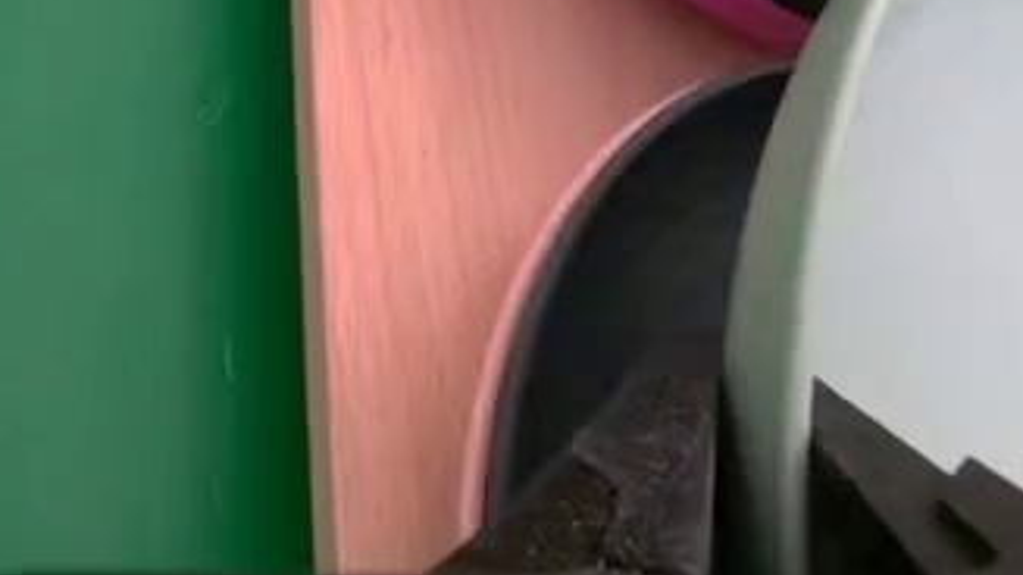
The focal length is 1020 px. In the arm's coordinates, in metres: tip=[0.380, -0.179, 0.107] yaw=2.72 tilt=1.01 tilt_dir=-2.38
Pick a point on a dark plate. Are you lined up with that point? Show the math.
Dark plate: pixel (620, 276)
Where the gripper would land if lowered vertically: (481, 495)
Gap right in the picture ≈ 0.018 m
Gap up in the picture ≈ 0.038 m
Picture right, in the arm's axes = (cos(yaw), sin(yaw)) = (cos(2.72), sin(2.72)) = (-0.912, 0.409)
Picture up, in the arm's axes = (-sin(yaw), cos(yaw)) = (-0.409, -0.912)
Move = gap right × picture right + gap up × picture up = 0.018 × (-0.912, 0.409) + 0.038 × (-0.409, -0.912) = (-0.032, -0.027) m
Target = tip + move = (0.380, -0.179) + (-0.032, -0.027) = (0.348, -0.206) m
Distance to move = √((-0.032)² + (-0.027)²) = 0.042 m
Lined up (within 0.02 m)? 0.042 ≥ 0.02, so no
